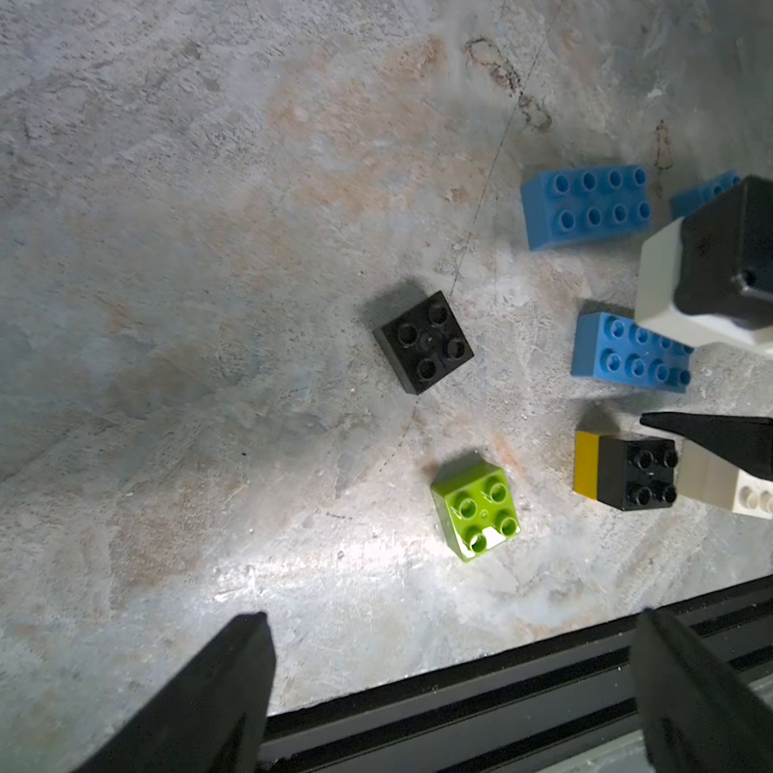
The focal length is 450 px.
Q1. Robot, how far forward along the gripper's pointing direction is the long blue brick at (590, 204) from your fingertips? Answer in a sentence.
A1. The along-axis distance from the fingertips to the long blue brick at (590, 204) works out to 0.176 metres.

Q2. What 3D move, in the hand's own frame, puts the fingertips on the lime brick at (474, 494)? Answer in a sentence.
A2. You'd move 0.011 metres to the right, 0.049 metres down and 0.099 metres forward.

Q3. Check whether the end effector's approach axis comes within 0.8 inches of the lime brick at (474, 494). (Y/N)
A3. N

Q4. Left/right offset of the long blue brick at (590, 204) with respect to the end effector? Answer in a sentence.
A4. Taken left-right from the claw, the long blue brick at (590, 204) is located 0.070 metres to the right.

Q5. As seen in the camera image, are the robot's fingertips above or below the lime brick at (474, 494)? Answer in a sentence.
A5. The robot's fingertips appear below the lime brick at (474, 494) in the camera image.

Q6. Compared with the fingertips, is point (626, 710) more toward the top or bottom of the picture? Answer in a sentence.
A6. Point (626, 710) is closer to the bottom edge than the fingertips.

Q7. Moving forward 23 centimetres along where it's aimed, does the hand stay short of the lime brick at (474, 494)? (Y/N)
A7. N

